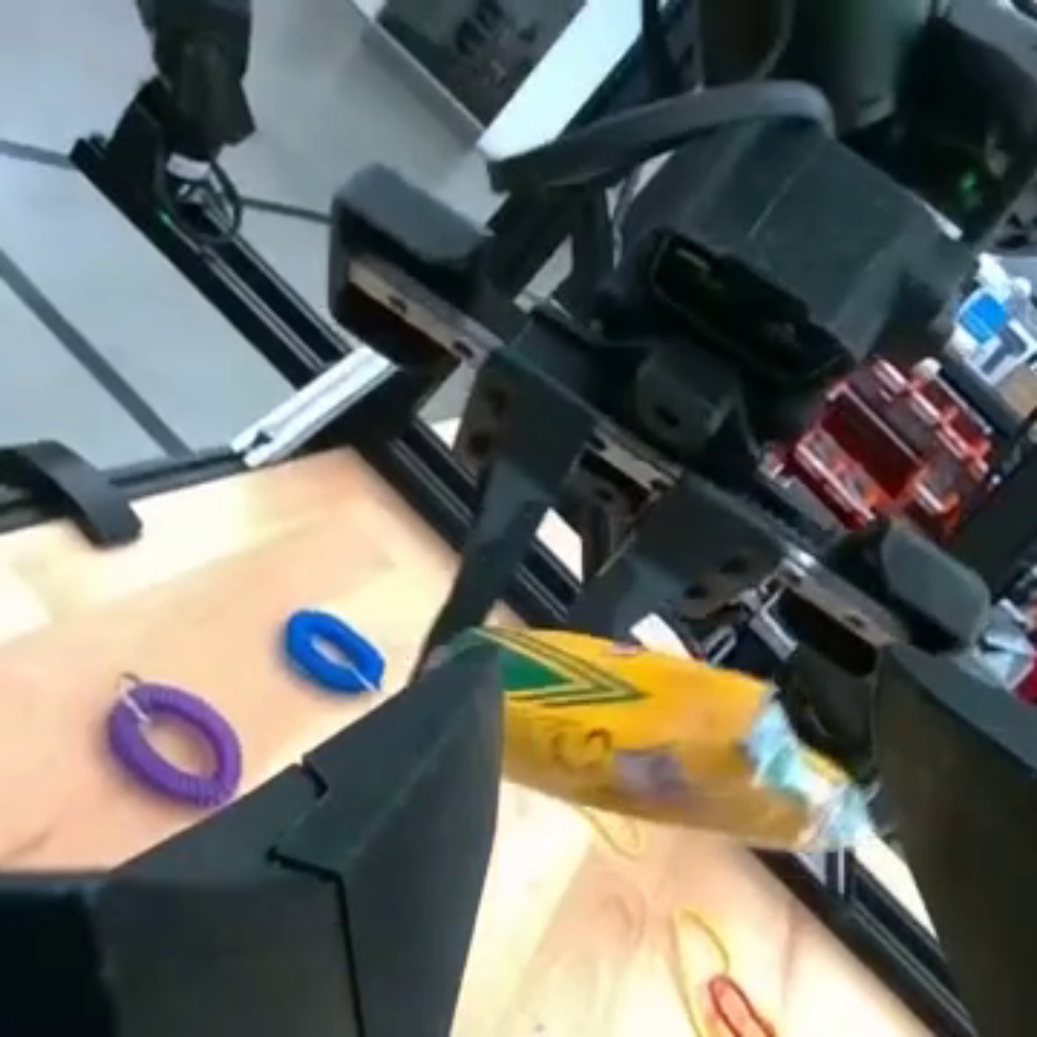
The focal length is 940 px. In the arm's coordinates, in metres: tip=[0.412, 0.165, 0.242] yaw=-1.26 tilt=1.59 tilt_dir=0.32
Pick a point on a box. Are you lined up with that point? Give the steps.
Box: pixel (649, 741)
Where the gripper would land if lowered straight down: below the picture
Gap right in the picture ~ 0.013 m
Gap up in the picture ~ 0.021 m
Picture right, in the arm's axes = (cos(yaw), sin(yaw)) = (cos(-1.26), sin(-1.26)) = (0.306, -0.952)
Picture up, in the arm's axes = (-sin(yaw), cos(yaw)) = (0.952, 0.306)
Move = gap right * picture right + gap up * picture up = 0.013 * (0.306, -0.952) + 0.021 * (0.952, 0.306) = (0.024, -0.006) m
New position = tip + move = (0.412, 0.165) + (0.024, -0.006) = (0.436, 0.159) m
Length of the move = sqrt(0.024**2 + (-0.006)**2) = 0.025 m
Lined up (within 0.02 m)? 0.025 >= 0.02, so no
